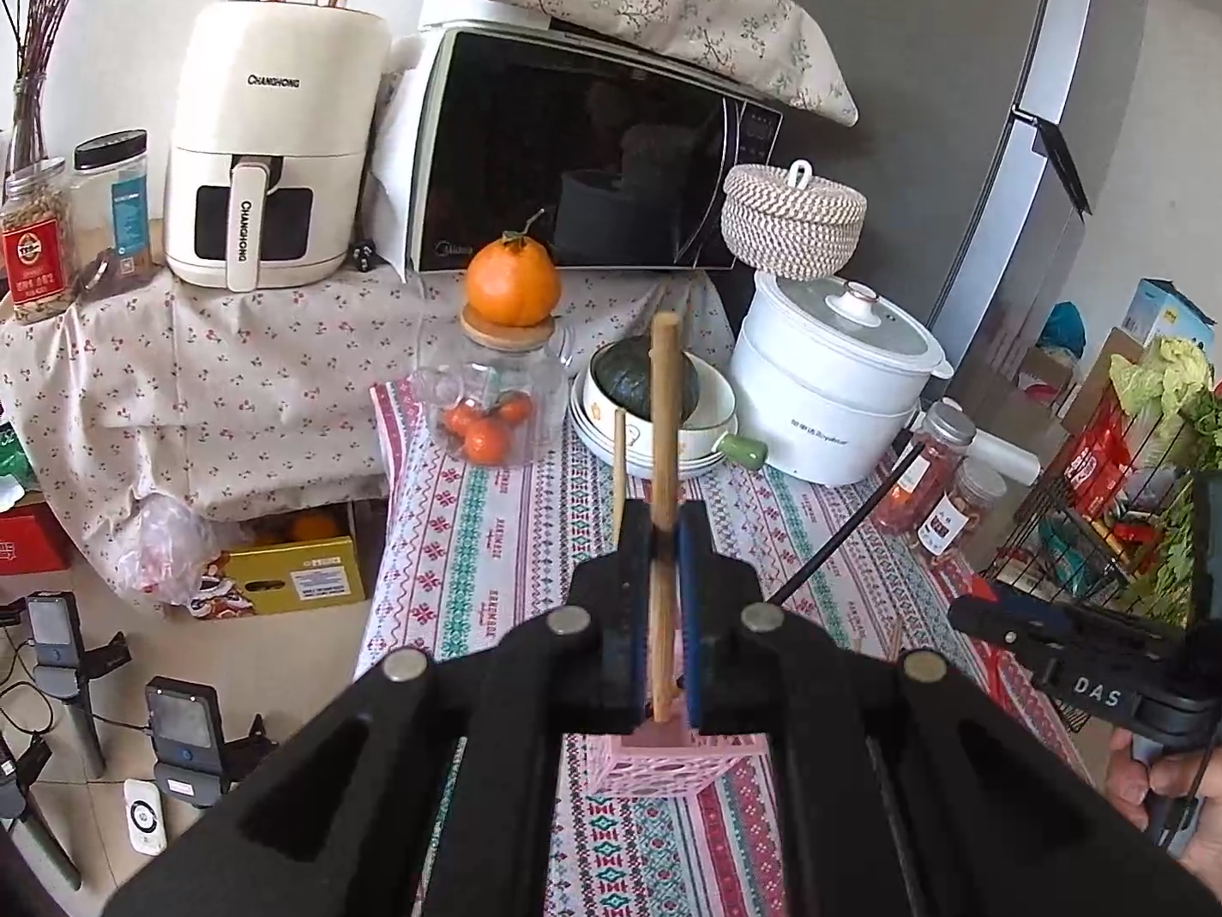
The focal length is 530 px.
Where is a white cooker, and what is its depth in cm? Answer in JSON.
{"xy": [831, 368], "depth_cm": 48.5}
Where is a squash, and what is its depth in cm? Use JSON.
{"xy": [512, 275], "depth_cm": 39.4}
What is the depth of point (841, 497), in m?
0.565
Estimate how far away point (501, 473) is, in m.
0.453
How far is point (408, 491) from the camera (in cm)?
40.6
